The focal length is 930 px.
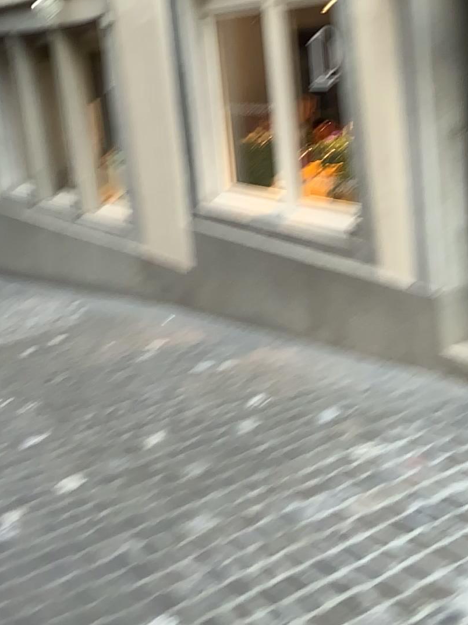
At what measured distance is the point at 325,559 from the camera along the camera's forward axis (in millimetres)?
2900

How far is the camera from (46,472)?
156 inches

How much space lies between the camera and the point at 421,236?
13.8 feet

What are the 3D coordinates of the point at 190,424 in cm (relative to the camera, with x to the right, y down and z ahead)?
(-20, 49, 421)

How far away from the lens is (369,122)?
14.3 ft

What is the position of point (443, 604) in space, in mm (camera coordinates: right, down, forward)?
(557, 769, 2588)

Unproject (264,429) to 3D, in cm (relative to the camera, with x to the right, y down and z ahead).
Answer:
(13, 49, 399)

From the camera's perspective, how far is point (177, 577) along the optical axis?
295 centimetres

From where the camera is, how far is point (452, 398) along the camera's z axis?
3925 mm

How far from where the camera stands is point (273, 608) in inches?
106

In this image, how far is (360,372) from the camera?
455 centimetres

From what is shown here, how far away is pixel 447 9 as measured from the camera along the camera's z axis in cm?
388
